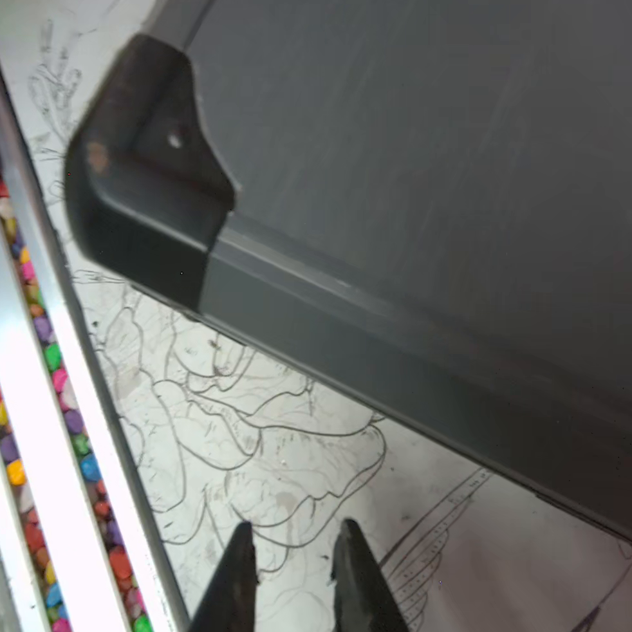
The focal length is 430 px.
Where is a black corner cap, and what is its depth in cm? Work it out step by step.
Position in the image: (147, 188)
Endpoints: (72, 138), (234, 196)
Span in the image = √((234 − 72)² + (196 − 138)²) = 172 px
Physical span ≈ 4.0 cm
Depth = focal length × physical span / span in the image = 430 × 4.0 / 172 = 10.0 cm
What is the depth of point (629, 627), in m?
0.162
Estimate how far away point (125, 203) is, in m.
0.095
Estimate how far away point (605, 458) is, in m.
0.082
